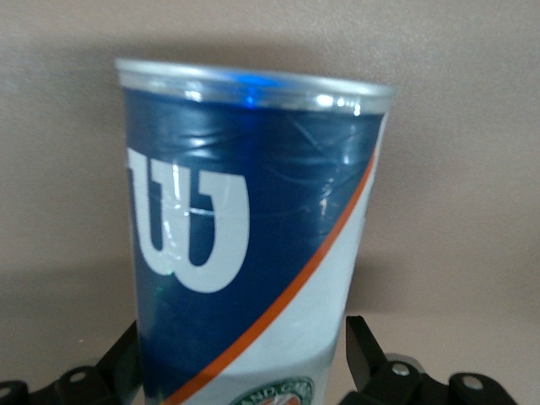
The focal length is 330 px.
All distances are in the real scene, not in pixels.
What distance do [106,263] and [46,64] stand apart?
0.295 feet

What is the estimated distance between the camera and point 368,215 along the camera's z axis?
150mm

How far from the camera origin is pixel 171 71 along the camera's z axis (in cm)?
8.6

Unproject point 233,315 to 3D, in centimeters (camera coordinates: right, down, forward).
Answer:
(-1.1, 3.2, 9.5)

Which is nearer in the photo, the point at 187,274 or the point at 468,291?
the point at 187,274

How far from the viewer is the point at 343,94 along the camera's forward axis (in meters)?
0.091

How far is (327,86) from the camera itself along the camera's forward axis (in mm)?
88

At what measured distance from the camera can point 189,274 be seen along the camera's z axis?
9.4cm

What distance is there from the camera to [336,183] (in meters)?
0.097

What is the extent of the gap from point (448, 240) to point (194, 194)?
0.125 metres

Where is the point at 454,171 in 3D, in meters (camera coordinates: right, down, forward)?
(0.080, -0.014, 0.142)

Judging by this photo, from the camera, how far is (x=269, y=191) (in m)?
0.088

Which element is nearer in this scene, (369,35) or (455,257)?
(369,35)

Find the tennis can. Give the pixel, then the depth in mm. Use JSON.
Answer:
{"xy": [254, 237], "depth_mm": 91}

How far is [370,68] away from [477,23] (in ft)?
0.136

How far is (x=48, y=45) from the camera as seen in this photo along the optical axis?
0.124 m

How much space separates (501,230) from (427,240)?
0.035m

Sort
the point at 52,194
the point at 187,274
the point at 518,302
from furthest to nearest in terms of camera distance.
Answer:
the point at 518,302 → the point at 52,194 → the point at 187,274
